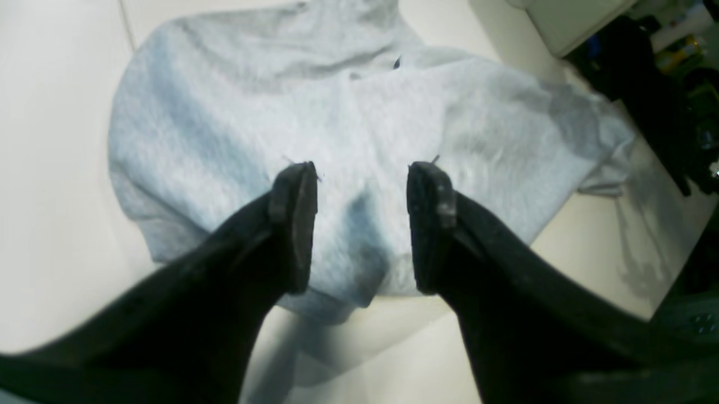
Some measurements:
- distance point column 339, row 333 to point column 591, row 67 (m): 0.510
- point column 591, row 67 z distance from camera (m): 0.441
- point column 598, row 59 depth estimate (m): 0.433
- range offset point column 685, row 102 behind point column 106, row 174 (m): 0.309
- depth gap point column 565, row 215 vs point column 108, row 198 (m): 0.152
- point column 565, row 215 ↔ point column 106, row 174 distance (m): 0.386
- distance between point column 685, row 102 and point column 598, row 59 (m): 0.187
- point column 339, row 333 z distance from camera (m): 0.194
